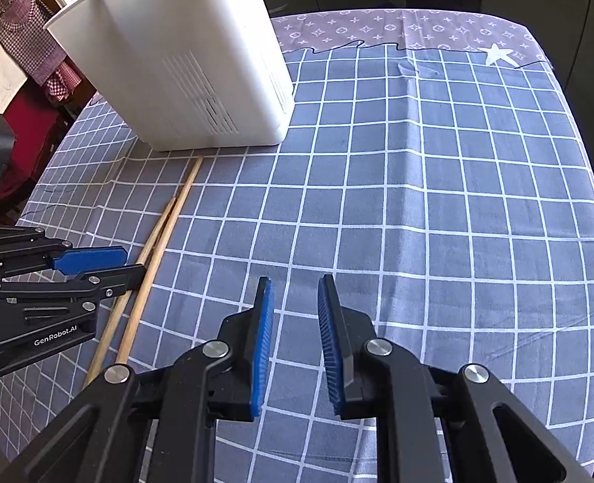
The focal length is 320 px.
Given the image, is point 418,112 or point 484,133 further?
point 418,112

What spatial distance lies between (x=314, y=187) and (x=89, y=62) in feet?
0.60

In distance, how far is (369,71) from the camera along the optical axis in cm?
23.8

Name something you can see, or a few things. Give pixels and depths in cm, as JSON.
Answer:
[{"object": "chopsticks", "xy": [167, 234], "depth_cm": 21.8}, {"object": "holder", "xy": [185, 44], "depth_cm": 14.5}]

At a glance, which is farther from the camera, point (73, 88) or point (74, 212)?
point (73, 88)

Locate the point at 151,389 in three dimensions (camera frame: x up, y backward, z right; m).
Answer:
(-0.039, -0.070, -0.037)

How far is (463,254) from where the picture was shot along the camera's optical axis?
16.1 centimetres

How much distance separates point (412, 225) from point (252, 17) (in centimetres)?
15.1

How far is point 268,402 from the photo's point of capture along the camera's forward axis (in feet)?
0.51

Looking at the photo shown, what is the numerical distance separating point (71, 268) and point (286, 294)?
145 millimetres

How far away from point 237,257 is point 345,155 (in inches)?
3.87

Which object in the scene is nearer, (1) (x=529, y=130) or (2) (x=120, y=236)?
(1) (x=529, y=130)

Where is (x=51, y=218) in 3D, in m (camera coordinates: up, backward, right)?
(0.018, -0.279, -0.272)

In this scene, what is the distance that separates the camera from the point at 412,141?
0.20 meters

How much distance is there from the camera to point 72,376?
0.624 feet

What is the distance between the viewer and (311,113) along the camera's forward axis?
0.23 m

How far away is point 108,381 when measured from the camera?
0.211 feet

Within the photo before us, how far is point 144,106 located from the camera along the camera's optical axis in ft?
0.67
